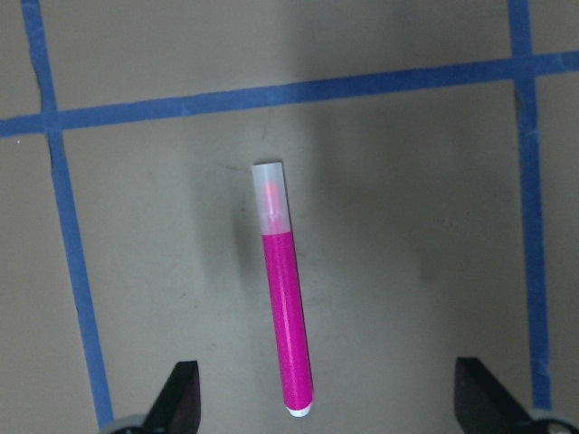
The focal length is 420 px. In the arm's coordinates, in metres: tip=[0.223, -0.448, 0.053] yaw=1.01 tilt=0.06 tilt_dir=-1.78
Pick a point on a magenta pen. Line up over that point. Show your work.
Magenta pen: pixel (287, 316)
Where the gripper would land: (322, 319)
Gap right in the picture ≈ -0.017 m
Gap up in the picture ≈ 0.003 m
Picture right, in the arm's axes = (cos(yaw), sin(yaw)) = (cos(1.01), sin(1.01)) = (0.532, 0.847)
Picture up, in the arm's axes = (-sin(yaw), cos(yaw)) = (-0.847, 0.532)
Move = gap right * picture right + gap up * picture up = -0.017 * (0.532, 0.847) + 0.003 * (-0.847, 0.532) = (-0.012, -0.013) m
New position = tip + move = (0.223, -0.448) + (-0.012, -0.013) = (0.211, -0.461) m
Distance to move = sqrt((-0.012)^2 + (-0.013)^2) = 0.018 m
Lined up before the move (within 0.02 m)? 0.018 < 0.02, so yes
